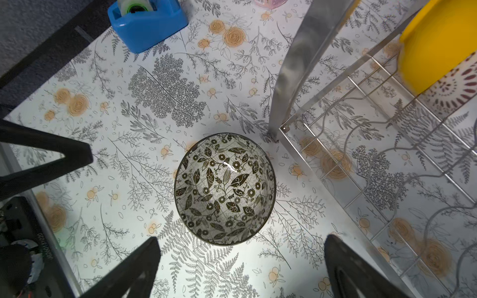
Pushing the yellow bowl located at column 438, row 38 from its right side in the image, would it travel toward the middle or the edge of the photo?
the middle
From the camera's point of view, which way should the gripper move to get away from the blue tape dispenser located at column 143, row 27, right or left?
right
